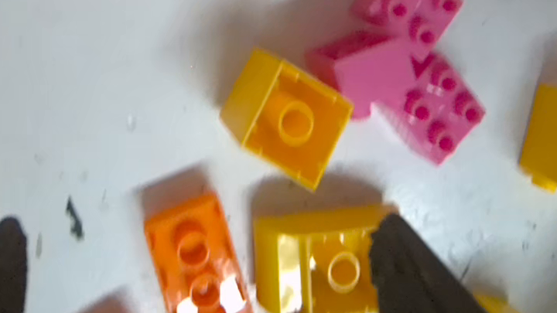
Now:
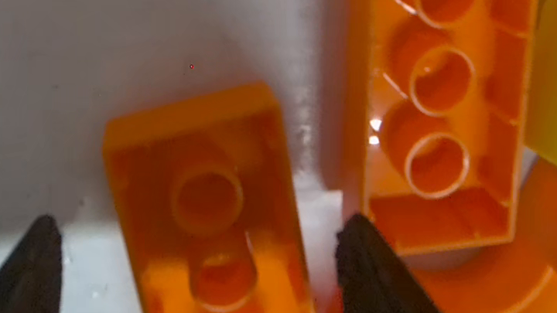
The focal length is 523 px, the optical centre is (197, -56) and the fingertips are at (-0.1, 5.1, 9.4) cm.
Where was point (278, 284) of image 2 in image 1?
out of view
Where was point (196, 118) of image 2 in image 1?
out of view
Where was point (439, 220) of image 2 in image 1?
out of view
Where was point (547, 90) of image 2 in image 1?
[261, 278]
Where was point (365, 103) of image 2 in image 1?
out of view
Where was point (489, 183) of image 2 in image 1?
out of view
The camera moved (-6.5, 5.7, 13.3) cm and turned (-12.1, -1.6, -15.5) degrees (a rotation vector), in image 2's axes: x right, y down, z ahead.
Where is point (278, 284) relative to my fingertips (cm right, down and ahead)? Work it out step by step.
Match in image 1: out of view, so can't triangulate
Estimated depth ≈ 10.3 cm
Right of the camera ≈ 1.6 cm
Down from the camera ≈ 6.3 cm
From the fingertips = (right, down, depth) - fingertips = (1.6, 6.3, 10.3) - (-0.1, 5.1, 9.4) = (1.7, 1.2, 0.9) cm
If I closed now, would that point be between the fingertips? maybe
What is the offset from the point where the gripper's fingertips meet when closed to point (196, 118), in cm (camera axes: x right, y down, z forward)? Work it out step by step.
Match in image 1: out of view, so can't triangulate
Estimated depth ≈ 9.4 cm
Right of the camera ≈ 0.0 cm
Down from the camera ≈ 2.9 cm
From the fingertips = (right, down, depth) - fingertips = (0.0, 2.9, 9.4) - (-0.1, 5.1, 9.4) = (0.1, -2.2, 0.0) cm
If I closed now, would that point be between the fingertips? no
